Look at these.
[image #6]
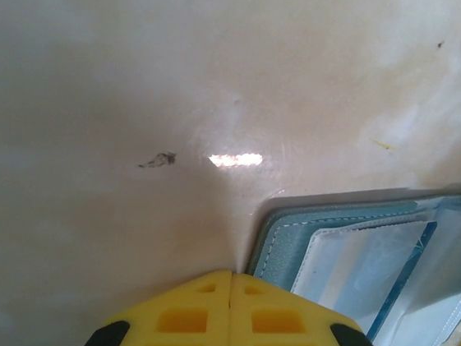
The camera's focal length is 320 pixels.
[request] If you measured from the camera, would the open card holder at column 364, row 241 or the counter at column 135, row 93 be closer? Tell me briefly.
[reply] The closer one is the counter.
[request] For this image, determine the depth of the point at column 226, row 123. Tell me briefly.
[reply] It's roughly 0.067 m from the lens.
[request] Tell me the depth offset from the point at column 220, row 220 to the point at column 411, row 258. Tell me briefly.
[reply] That's about 0.043 m.
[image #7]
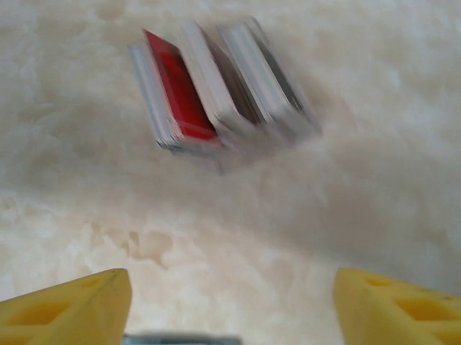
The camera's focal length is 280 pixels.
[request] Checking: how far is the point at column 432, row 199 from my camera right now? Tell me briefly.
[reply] 0.215 m, roughly.
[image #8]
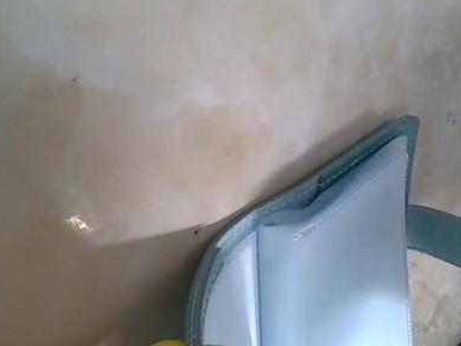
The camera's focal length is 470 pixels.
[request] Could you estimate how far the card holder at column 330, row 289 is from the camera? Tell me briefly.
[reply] The depth is 0.137 m.
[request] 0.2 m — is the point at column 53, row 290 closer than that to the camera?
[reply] Yes.
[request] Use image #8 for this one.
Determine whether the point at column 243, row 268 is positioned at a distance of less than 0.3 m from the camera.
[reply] Yes.
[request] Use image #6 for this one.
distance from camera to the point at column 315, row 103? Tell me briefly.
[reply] About 0.075 m from the camera.
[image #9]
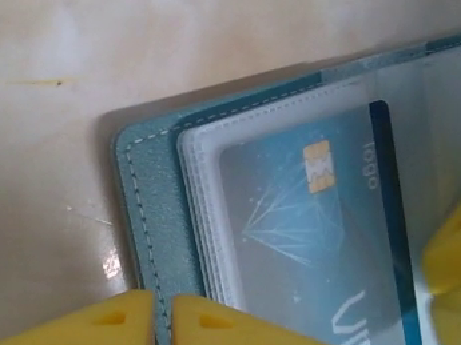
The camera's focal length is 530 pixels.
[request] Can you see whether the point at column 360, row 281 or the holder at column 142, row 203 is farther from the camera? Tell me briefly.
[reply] The point at column 360, row 281 is deeper.
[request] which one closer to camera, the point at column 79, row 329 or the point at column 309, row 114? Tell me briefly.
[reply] The point at column 79, row 329 is in front.
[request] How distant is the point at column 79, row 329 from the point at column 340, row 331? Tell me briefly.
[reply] 0.074 m
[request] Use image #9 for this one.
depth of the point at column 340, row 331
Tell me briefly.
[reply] Maybe 0.130 m.
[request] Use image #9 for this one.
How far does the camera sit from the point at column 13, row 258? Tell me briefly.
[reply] 0.091 m, roughly.
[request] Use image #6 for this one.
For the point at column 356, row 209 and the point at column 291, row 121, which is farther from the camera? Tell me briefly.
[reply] The point at column 356, row 209 is more distant.
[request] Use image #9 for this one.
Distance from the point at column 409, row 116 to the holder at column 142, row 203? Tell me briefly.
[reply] Around 0.081 m, point to point.
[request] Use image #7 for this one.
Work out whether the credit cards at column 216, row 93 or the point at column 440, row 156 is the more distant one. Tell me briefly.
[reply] The point at column 440, row 156.
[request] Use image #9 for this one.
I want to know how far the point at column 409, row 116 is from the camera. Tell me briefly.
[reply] The point at column 409, row 116 sits about 0.146 m away.
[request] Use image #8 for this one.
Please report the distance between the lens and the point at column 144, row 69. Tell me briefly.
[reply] It's about 0.086 m away.
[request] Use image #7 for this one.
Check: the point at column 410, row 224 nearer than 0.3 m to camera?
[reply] Yes.
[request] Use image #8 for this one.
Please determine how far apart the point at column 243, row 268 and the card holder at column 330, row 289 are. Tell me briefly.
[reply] roughly 0.031 m
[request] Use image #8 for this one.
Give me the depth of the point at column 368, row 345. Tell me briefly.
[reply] It's 0.158 m away.
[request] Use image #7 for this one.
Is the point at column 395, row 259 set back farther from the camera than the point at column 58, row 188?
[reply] No.
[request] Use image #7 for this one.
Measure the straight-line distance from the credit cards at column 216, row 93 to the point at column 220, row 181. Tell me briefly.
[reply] Estimated: 0.080 m.
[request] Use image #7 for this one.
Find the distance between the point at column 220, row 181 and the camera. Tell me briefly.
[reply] 0.241 m, roughly.
